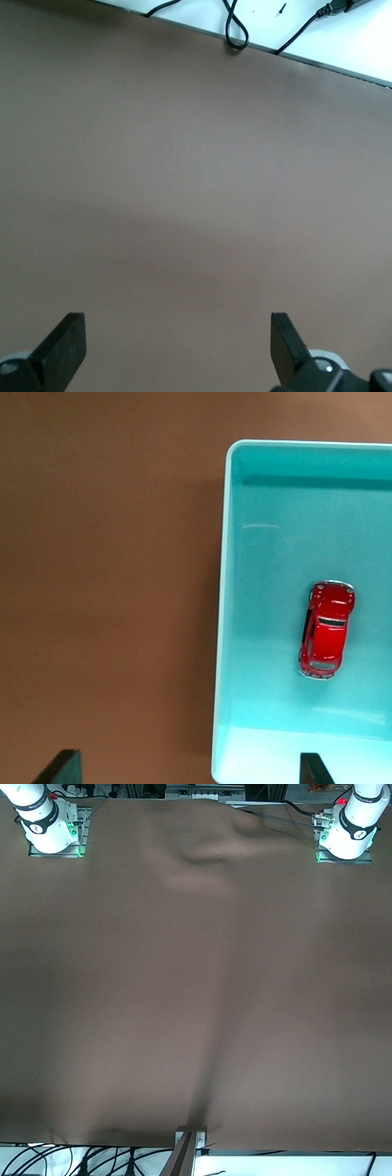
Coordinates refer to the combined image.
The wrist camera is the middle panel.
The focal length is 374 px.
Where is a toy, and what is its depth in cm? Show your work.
Position in the image: (324, 629)
Edges: (316, 678), (336, 582)
Size in the image = sqrt((336 - 316)^2 + (678 - 582)^2) = 98 px
Real size ≈ 10.1 cm
Depth = focal length * real size / size in the image = 374 * 10.1 / 98 = 38.5 cm
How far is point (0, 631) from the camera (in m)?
0.437
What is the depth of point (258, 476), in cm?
36.5
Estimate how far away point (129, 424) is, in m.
0.379
